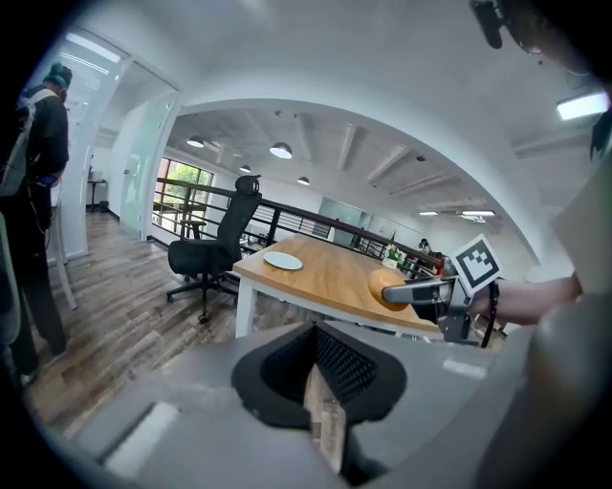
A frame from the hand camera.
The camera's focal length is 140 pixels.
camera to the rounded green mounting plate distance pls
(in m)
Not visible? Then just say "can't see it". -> can't see it
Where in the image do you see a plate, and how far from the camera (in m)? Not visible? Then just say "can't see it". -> [282, 259], 0.58 meters
